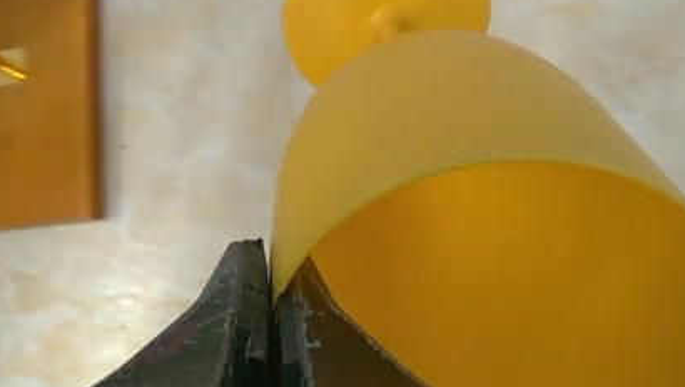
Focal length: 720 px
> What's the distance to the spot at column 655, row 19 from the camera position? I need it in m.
0.407 m.
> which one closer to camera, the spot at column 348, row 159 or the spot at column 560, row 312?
The spot at column 348, row 159.
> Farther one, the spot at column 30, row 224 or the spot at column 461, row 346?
The spot at column 30, row 224.
